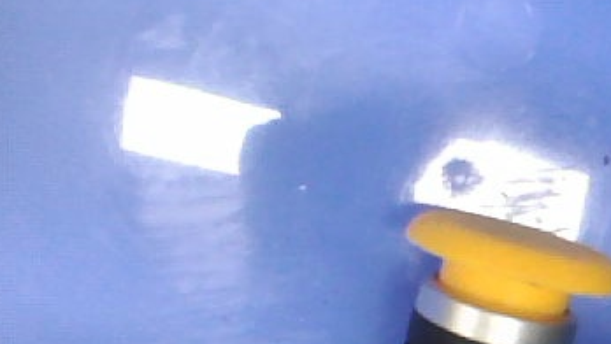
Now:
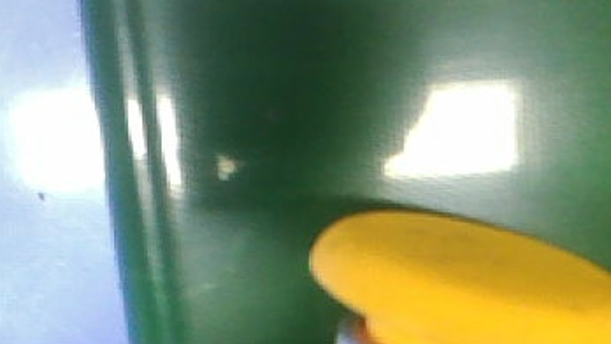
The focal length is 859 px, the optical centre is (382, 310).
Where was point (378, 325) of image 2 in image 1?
moved
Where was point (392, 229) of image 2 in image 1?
moved
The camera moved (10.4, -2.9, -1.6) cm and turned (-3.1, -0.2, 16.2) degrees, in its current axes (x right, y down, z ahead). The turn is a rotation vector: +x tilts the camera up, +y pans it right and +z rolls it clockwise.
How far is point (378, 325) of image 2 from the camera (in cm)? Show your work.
Match in image 1: it moved, so can't triangulate
Depth ~ 11.1 cm
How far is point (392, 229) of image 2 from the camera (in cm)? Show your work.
Match in image 1: it moved, so can't triangulate
Depth ~ 11.9 cm
